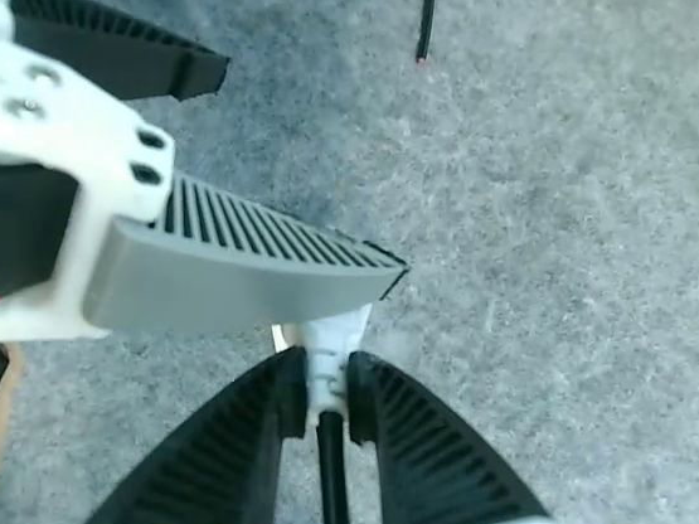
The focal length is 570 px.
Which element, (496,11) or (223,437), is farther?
(496,11)

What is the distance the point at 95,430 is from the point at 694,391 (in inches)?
9.62

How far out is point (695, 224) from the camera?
24.5 centimetres

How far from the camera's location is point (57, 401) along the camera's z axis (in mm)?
213

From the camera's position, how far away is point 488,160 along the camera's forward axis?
0.239 metres

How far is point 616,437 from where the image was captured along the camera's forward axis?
0.237 m

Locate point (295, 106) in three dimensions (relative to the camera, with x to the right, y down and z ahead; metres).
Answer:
(-0.022, -0.064, 0.234)

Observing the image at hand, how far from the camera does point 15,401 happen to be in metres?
0.211

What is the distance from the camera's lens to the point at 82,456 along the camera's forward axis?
0.214m

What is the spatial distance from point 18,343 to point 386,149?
0.157 meters

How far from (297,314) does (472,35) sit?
6.52 inches

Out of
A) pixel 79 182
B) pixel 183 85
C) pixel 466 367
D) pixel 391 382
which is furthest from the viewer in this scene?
pixel 466 367

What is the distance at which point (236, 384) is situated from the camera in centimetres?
11.2

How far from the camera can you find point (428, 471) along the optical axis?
92 mm

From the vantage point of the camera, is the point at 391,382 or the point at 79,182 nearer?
the point at 79,182

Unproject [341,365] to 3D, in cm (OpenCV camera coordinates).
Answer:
(-0.2, 2.4, 13.2)

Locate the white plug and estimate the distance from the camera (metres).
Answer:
(331,343), 0.137 metres

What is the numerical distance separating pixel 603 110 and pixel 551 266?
7.2cm
